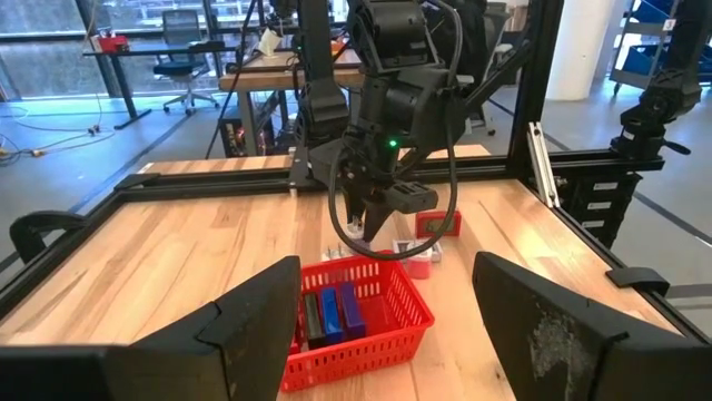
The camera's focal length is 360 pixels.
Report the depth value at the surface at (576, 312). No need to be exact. 67 millimetres
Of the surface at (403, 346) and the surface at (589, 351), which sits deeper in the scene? The surface at (403, 346)
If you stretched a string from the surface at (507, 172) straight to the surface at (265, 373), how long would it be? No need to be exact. 683 millimetres
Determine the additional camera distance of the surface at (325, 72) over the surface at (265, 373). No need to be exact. 493 millimetres
